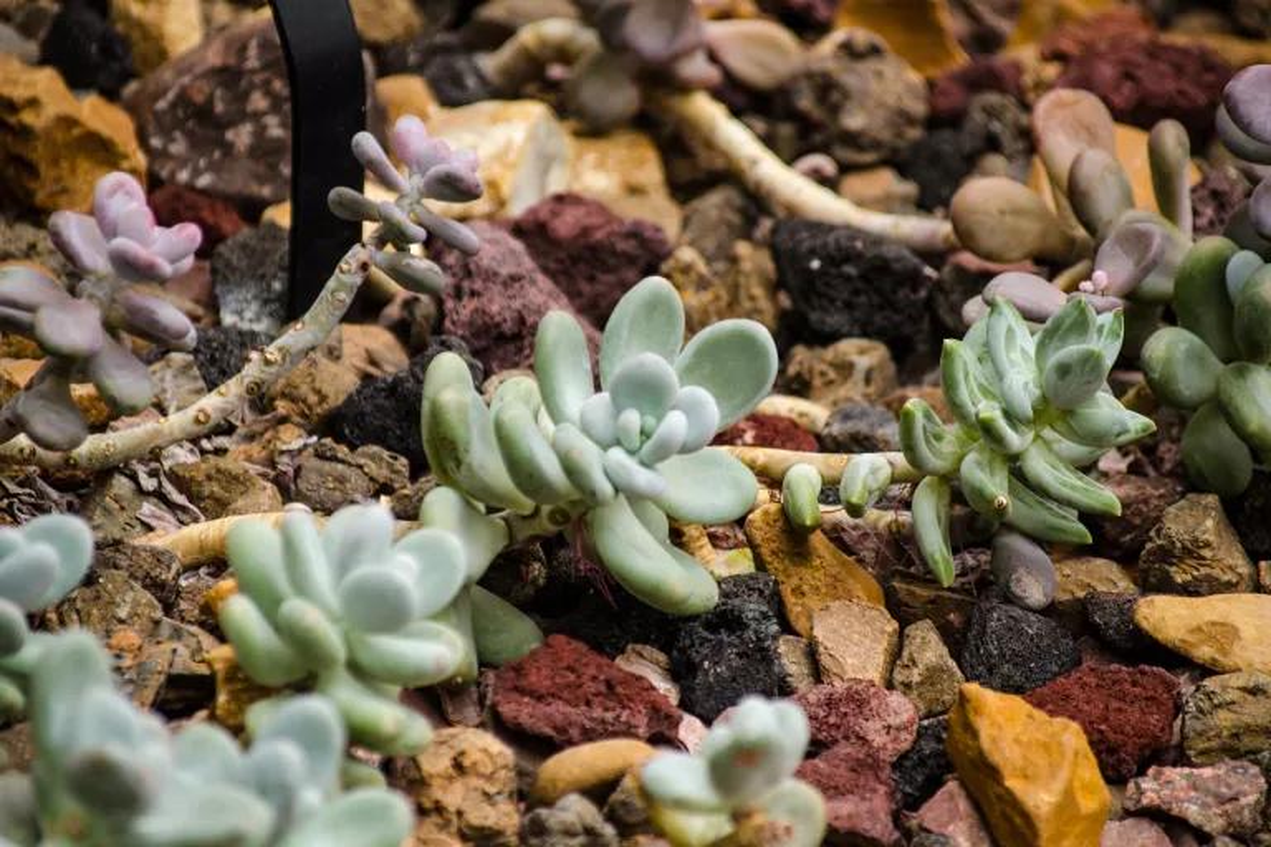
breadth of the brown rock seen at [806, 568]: 0.7 inches
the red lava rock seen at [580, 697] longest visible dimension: 1.5 inches
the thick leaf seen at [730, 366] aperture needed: 0.8 inches
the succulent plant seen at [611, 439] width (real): 2.8 inches
